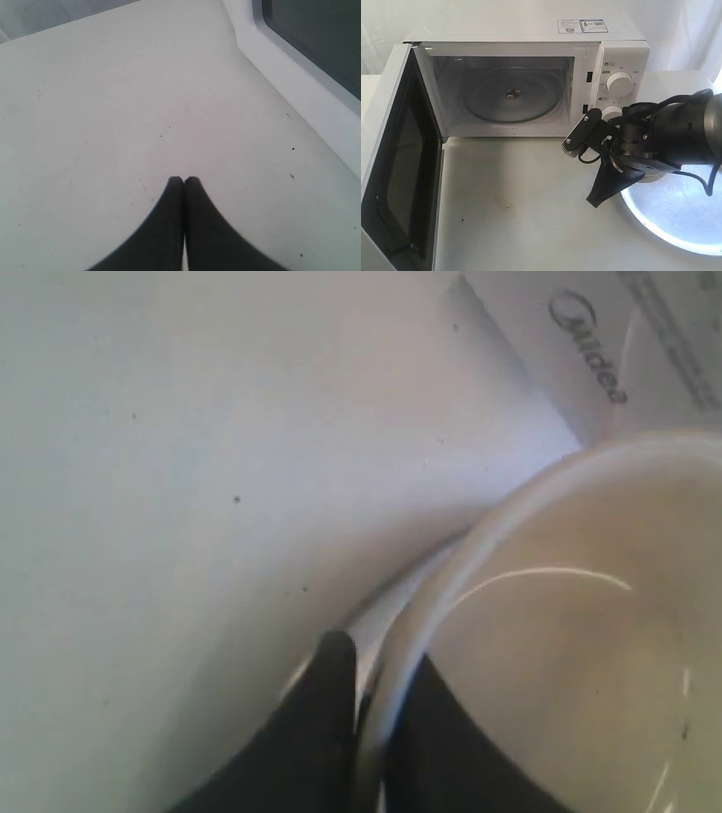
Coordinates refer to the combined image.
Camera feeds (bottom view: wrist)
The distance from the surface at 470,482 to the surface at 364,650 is six centimetres.
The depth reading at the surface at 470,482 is nineteen centimetres.
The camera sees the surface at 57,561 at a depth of fourteen centimetres.
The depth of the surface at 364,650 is eighteen centimetres.
